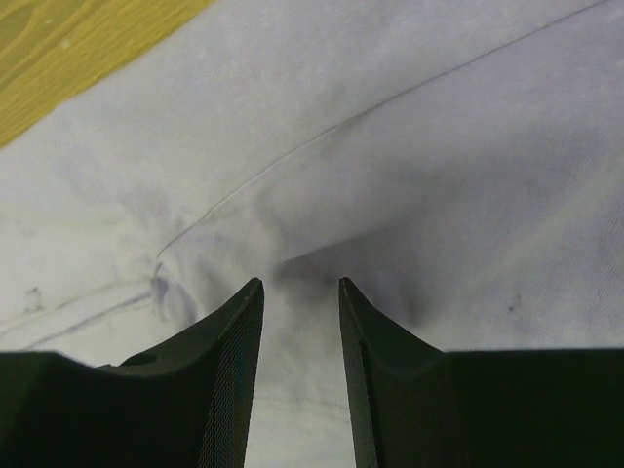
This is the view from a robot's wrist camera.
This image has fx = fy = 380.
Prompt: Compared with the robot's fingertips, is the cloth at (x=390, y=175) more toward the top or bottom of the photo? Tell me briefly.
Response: The cloth at (x=390, y=175) is nearer the top of the photo than the robot's fingertips.

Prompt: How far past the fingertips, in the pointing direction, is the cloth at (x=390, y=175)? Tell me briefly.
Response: The cloth at (x=390, y=175): 0.8 inches.

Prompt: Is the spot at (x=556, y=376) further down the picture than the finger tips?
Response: Yes.

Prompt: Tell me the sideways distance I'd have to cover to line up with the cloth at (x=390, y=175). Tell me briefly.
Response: Probably 1.3 inches right.

